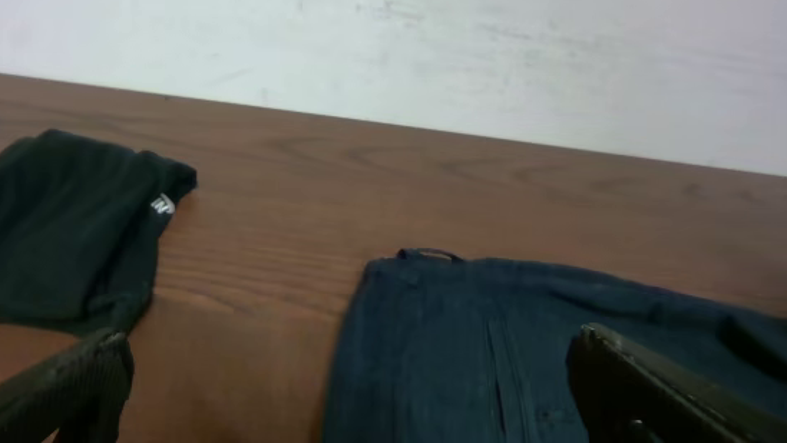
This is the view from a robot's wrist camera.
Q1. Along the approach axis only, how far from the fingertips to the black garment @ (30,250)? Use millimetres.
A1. 180 millimetres.

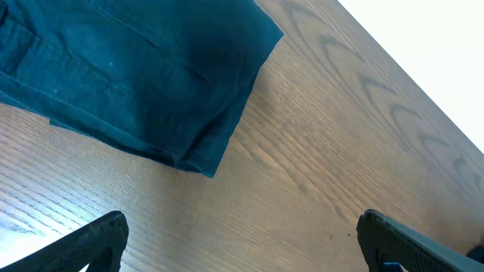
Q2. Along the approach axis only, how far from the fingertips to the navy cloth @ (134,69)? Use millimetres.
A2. 184 millimetres.

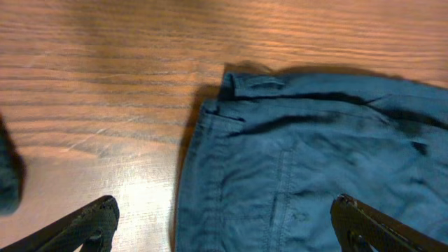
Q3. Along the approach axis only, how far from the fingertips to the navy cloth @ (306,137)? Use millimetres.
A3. 139 millimetres.

